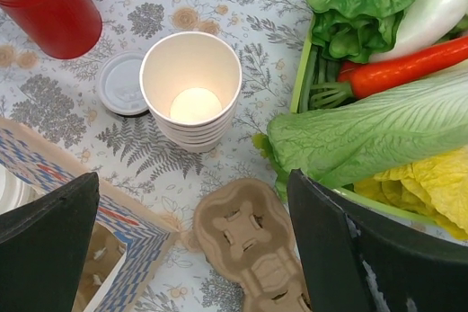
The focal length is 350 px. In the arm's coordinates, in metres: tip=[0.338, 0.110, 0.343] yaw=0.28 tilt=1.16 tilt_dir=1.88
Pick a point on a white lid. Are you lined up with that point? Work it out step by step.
White lid: at (119, 91)
Spot straight below the gripper: (208, 219)
Gap right in the image ≈ -0.123 m
Gap up in the image ≈ 0.172 m
Image right, in the arm's axes = (cos(yaw), sin(yaw)) = (cos(0.28), sin(0.28)) = (0.961, 0.276)
Image up, in the arm's axes = (-sin(yaw), cos(yaw)) = (-0.276, 0.961)
Move = gap right × image right + gap up × image up = -0.123 × (0.961, 0.276) + 0.172 × (-0.276, 0.961) = (-0.166, 0.131) m
Goal = tip + move = (0.338, 0.110) + (-0.166, 0.131) = (0.172, 0.241) m
Distance to move = √((-0.166)² + 0.131²) = 0.211 m
Lined up (within 0.02 m)? 0.211 ≥ 0.02, so no
